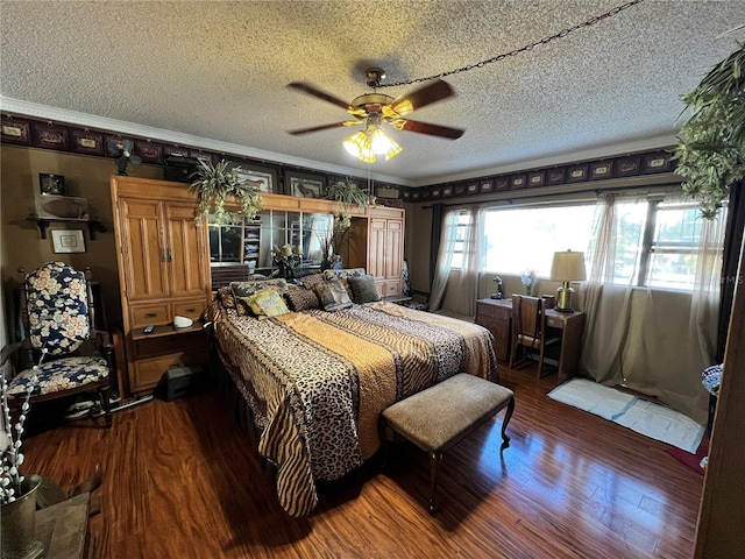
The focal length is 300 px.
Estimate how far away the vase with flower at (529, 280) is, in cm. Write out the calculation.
Edge pixels: (529, 268), (529, 296)
Actual size: about 34.9 cm
Size in pixels = 296 - 268 = 28 px
Distance from the camera = focal length * actual size / size in pixels = 300 * 34.9 / 28 = 373.9 cm
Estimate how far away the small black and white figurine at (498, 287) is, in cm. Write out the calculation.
Edge pixels: (499, 276), (496, 299)
Actual size: about 32.0 cm
Size in pixels = sqrt((499 - 496)^2 + (299 - 276)^2) = 23 px
Distance from the camera = focal length * actual size / size in pixels = 300 * 32.0 / 23 = 417.4 cm
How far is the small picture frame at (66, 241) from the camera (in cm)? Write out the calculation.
Edge pixels: (52, 241), (84, 241)
Actual size: about 30.1 cm
Size in pixels = 84 - 52 = 32 px
Distance from the camera = focal length * actual size / size in pixels = 300 * 30.1 / 32 = 282.2 cm
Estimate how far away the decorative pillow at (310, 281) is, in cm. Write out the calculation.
Edge pixels: (300, 284), (324, 279)
Actual size: about 28.8 cm
Size in pixels = sqrt((324 - 300)^2 + (284 - 279)^2) = 25 px
Distance from the camera = focal length * actual size / size in pixels = 300 * 28.8 / 25 = 345.6 cm
